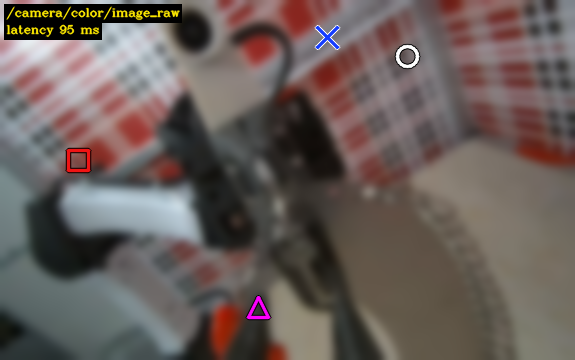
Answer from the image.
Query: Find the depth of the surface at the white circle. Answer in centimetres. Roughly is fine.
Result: 65cm
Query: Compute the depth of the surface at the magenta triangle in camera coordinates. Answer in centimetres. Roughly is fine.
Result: 9cm
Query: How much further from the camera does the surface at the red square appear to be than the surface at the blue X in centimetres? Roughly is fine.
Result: 13cm
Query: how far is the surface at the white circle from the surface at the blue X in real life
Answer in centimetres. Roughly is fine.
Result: 25cm
